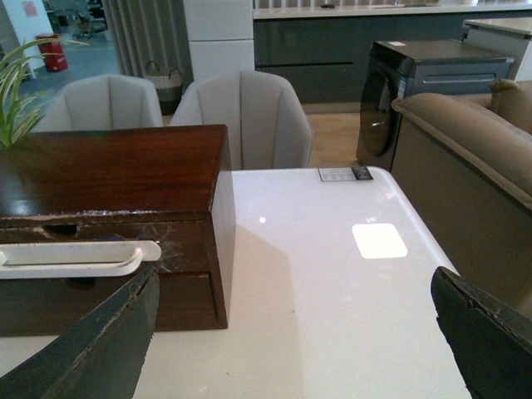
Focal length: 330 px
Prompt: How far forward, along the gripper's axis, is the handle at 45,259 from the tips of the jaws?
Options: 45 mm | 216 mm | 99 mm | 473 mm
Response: 216 mm

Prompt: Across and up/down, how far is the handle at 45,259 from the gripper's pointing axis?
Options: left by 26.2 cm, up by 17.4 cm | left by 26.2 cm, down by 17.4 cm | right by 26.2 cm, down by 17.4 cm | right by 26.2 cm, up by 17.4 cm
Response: left by 26.2 cm, down by 17.4 cm

